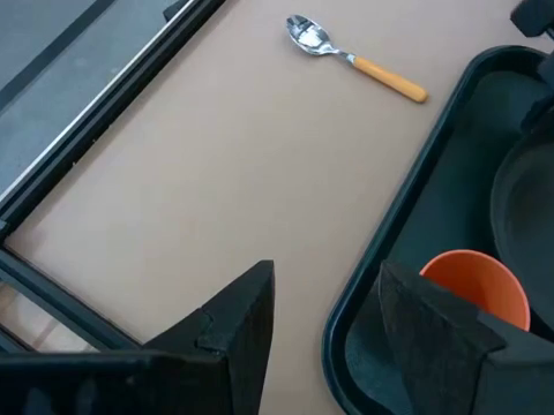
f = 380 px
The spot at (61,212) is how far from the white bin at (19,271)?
not in the image

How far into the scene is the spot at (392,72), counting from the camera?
around 0.437 metres

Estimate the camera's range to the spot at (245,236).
around 0.383 metres

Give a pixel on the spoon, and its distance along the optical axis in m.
(388,78), 0.425 metres

